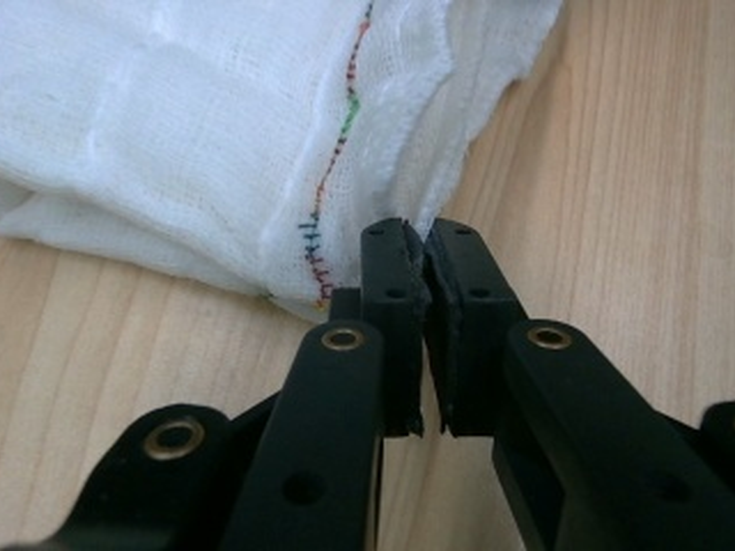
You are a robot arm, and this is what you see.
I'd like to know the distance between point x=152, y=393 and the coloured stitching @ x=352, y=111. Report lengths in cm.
Somewhere around 8.2 cm.
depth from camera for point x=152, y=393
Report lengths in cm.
The camera is 12.1 cm from point x=152, y=393.
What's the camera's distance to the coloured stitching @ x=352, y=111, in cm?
About 11.0 cm from the camera.
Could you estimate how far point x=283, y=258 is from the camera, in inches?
The camera is 4.0 in from point x=283, y=258.
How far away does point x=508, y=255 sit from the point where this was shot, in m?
About 0.123 m.
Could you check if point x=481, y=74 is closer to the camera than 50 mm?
No
